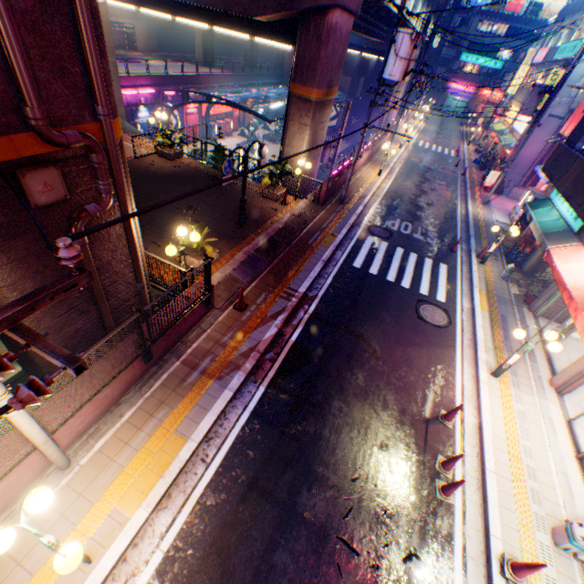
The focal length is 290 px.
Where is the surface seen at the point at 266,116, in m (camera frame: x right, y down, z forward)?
(-4.41, -30.89, 51.34)

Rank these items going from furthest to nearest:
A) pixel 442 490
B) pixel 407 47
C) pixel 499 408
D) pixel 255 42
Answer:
pixel 255 42 → pixel 407 47 → pixel 499 408 → pixel 442 490

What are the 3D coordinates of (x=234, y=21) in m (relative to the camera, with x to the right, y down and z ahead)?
(-2.80, -13.08, 14.12)

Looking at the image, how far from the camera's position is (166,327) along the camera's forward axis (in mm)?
6898

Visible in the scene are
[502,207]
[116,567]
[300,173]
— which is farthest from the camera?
[502,207]

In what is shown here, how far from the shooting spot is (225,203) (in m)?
14.3

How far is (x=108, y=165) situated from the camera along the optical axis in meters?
5.43

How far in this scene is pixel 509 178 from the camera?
76.6 feet

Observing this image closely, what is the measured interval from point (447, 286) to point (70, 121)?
44.6ft

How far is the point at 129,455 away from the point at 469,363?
395 inches

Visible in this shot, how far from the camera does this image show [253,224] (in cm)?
1320

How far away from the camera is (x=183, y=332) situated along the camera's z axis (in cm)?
813

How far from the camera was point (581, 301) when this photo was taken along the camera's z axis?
825cm

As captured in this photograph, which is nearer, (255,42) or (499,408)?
(499,408)

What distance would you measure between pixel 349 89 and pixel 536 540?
57932 mm

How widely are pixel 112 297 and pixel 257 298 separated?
4.26 m

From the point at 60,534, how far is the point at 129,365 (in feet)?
9.38

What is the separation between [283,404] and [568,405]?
8.79 meters

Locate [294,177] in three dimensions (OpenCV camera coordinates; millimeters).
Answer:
(116, -5809, 14812)

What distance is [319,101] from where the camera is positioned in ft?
46.5

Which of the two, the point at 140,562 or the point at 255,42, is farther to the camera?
the point at 255,42

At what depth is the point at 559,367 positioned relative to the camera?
10.1 meters

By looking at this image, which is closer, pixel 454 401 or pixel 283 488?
pixel 283 488
